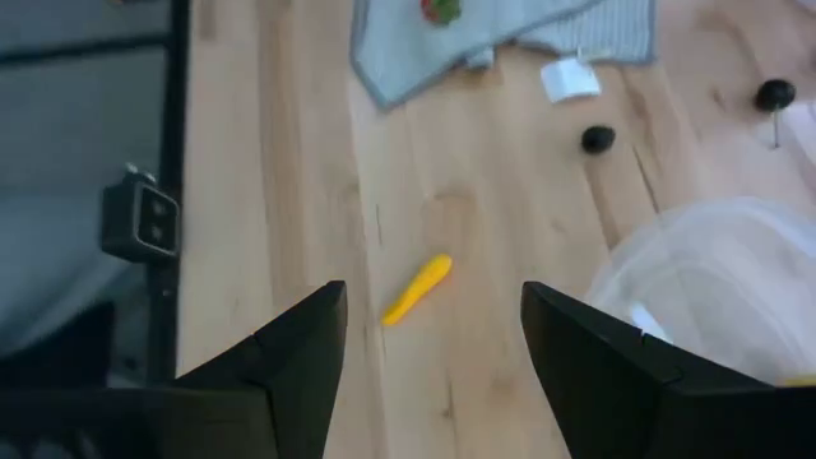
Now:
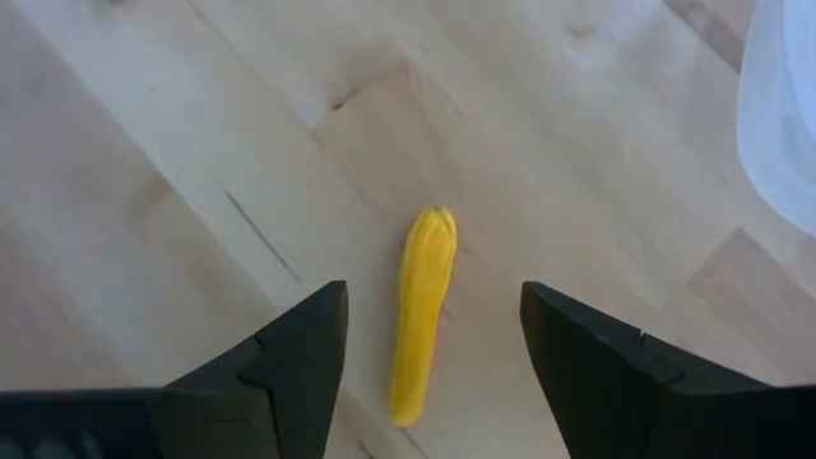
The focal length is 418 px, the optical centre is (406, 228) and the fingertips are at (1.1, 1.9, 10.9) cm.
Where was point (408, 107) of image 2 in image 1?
[464, 215]
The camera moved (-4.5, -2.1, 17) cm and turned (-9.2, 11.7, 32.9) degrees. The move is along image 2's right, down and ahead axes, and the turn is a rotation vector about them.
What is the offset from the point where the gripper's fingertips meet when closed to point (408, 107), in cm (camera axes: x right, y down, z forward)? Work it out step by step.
Same point in image 1: (464, 215)
Lens distortion: small
Corrected for the turn = (464, 215) rotated by (9.2, -11.7, -32.9) degrees = (347, 145)
Shift in x = 347 - 408 = -61 px
Pixels from centre = 347 - 406 = -59 px
Depth = (focal length * move right - pixels from centre * move ahead) / shift = (418 * (-4.5) - (-59) * 17) / (-61) = (-1881 - (-1003)) / (-61) = -878 / (-61) = 14.4 cm
Right of the camera = (x - centre x) * depth / focal length = (408 - 406) * 14.4 / 418 = 0.1 cm
Down from the camera = (y - centre y) * depth / focal length = (107 - 228) * 14.4 / 418 = -4.2 cm
Offset = (right, down, depth) - fingertips = (0.1, -4.2, 14.4) - (1.1, 1.9, 10.9) = (-1.0, -6.1, 3.5) cm
Between the fingers? no
